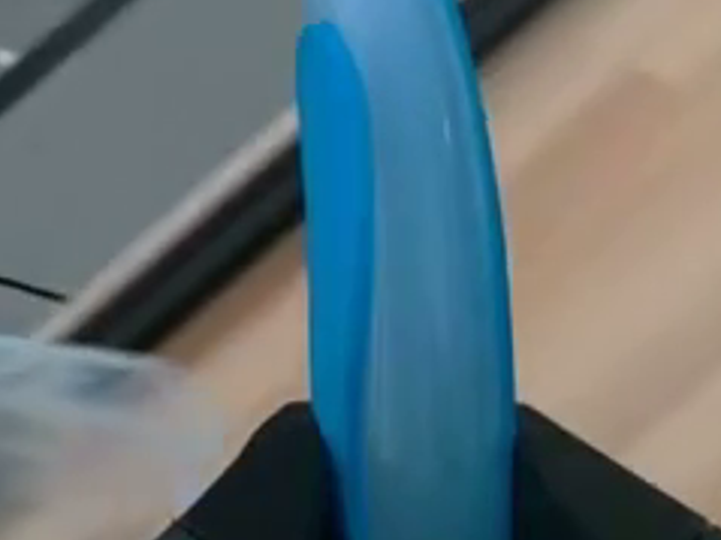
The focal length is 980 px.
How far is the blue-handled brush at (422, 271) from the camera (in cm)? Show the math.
Actual size ≈ 1.8 cm
Edges: (312, 281), (501, 265)
Size in the image = √((501 - 312)² + (281 - 265)²) = 190 px
Depth = focal length · actual size / size in the image = 980 · 1.8 / 190 = 9.3 cm
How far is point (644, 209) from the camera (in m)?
0.316
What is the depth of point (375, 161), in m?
0.094
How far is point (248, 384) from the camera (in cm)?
33.5
